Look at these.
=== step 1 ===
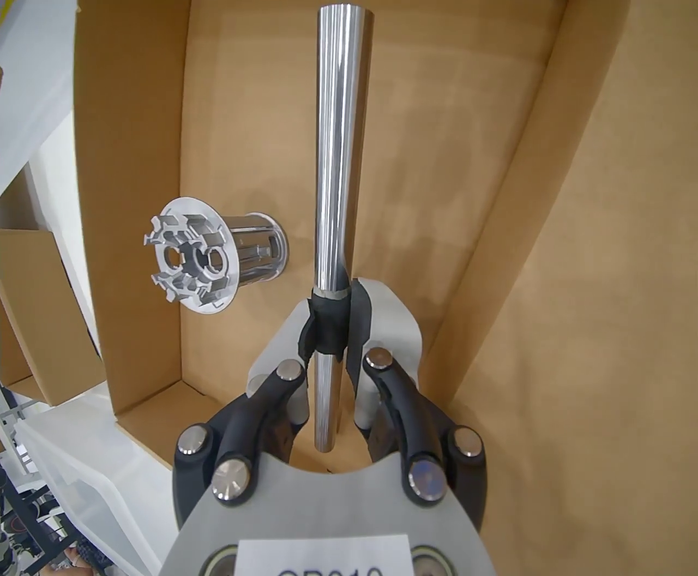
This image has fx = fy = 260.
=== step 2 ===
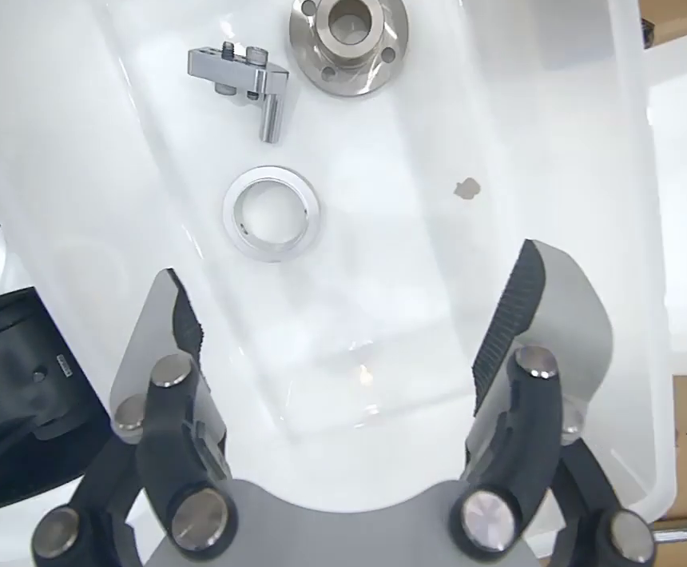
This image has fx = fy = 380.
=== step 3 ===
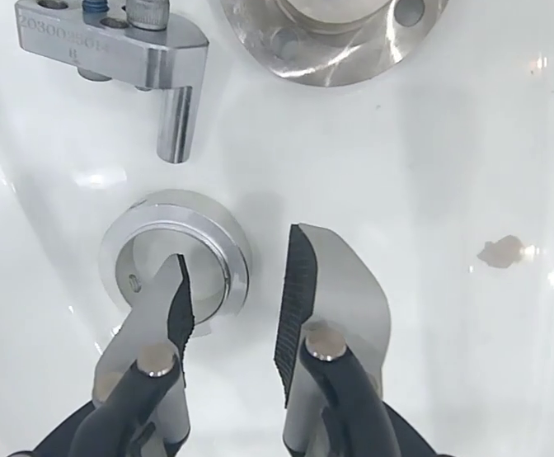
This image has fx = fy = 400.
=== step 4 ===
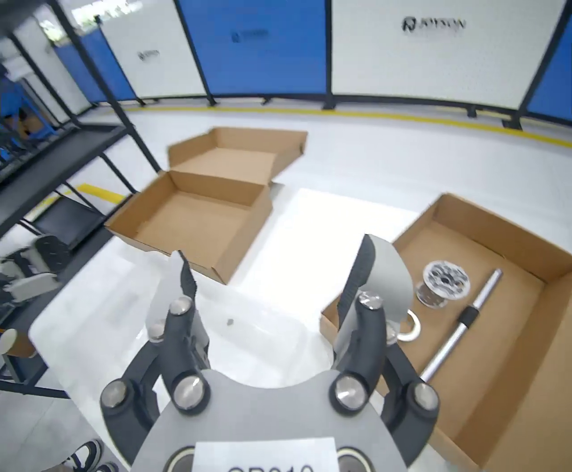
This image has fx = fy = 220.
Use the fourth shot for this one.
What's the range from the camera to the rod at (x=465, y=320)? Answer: 275 millimetres from the camera.
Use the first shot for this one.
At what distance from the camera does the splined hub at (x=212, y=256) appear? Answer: 130 millimetres, roughly.
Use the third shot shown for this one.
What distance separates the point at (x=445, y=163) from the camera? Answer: Depth: 126 millimetres.
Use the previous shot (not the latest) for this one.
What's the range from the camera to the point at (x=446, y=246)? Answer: Looks like 138 millimetres.
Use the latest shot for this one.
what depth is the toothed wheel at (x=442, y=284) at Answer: Maybe 275 millimetres.
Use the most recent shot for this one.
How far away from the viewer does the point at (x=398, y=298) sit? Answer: It's 83 millimetres away.
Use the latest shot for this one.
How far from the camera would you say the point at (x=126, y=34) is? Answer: Roughly 2013 millimetres.
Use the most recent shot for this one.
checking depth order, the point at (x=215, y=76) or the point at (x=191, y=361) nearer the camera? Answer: The closer one is the point at (x=191, y=361).
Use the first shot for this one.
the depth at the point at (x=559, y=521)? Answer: Estimated at 74 millimetres.
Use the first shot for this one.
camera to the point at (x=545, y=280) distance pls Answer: I'd say 66 millimetres.
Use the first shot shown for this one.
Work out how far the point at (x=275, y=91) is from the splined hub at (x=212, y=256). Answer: They're about 99 millimetres apart.
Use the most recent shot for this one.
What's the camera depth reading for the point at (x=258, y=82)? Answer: I'd estimate 1866 millimetres.
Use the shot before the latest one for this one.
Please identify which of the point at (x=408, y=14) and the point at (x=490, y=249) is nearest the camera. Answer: The point at (x=408, y=14) is closer to the camera.
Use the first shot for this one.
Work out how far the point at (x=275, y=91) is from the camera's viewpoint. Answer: It's roughly 143 millimetres from the lens.
